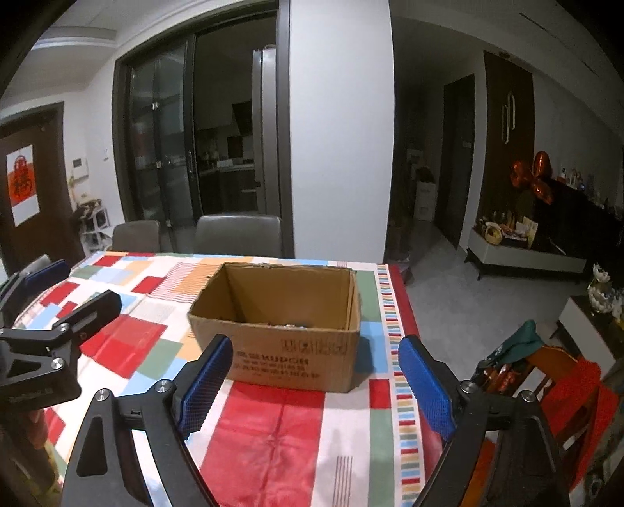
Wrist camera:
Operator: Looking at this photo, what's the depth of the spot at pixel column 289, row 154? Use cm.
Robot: That's 130.0 centimeters.
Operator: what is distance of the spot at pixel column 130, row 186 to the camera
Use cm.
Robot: Estimated at 156.6 centimeters.
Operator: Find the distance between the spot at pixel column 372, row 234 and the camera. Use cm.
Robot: I'd say 149.5 centimeters.
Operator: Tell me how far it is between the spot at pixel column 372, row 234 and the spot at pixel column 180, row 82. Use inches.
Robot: I'd say 70.5 inches.
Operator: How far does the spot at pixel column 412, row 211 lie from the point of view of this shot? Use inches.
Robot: 133.7 inches, roughly.
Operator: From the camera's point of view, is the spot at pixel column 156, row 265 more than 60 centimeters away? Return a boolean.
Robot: True
